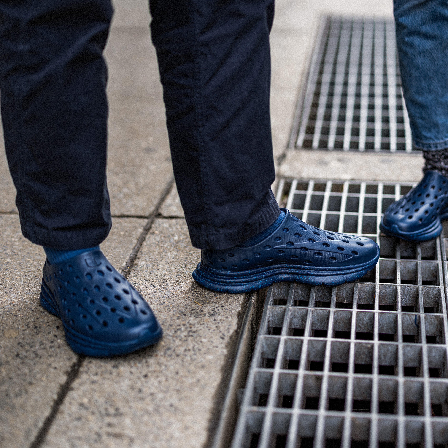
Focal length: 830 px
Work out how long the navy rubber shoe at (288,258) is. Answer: 0.30 metres.
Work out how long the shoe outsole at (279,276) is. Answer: 0.29 metres.
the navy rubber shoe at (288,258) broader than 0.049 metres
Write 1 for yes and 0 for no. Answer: 1
